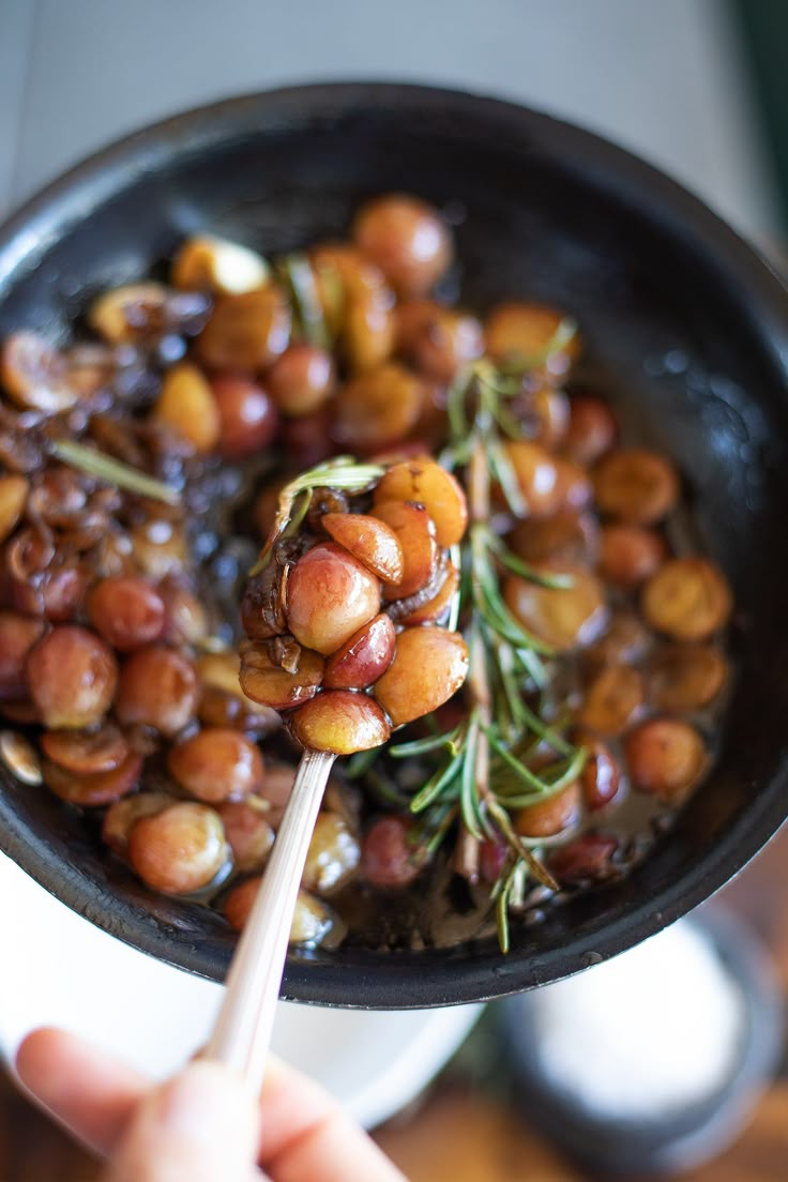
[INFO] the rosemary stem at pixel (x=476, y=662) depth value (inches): 16
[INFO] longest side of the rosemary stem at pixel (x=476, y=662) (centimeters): 11
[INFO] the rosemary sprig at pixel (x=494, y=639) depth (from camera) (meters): 0.41
